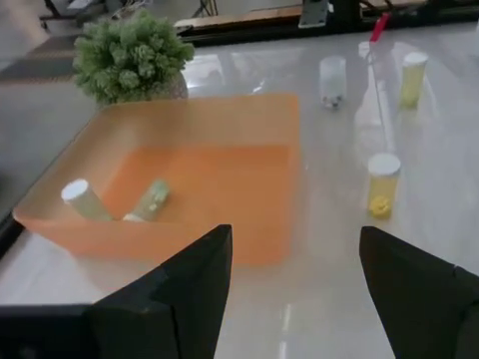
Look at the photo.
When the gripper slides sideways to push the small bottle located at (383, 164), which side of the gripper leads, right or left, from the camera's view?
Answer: Right.
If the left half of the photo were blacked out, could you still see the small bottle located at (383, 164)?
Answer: Yes.
